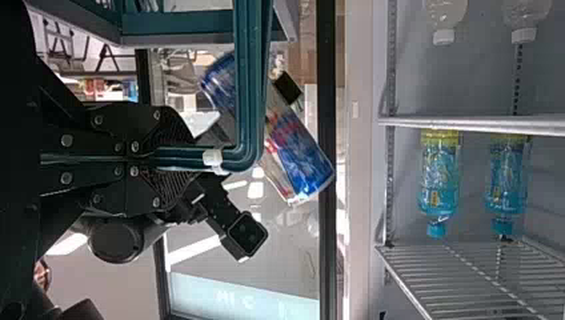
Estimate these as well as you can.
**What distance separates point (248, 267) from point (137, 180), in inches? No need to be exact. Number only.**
57

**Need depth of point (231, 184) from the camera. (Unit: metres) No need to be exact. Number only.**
1.39

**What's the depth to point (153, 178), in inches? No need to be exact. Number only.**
6

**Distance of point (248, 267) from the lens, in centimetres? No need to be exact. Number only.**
148

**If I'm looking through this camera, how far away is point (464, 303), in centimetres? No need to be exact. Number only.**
51

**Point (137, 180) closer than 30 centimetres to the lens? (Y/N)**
Y

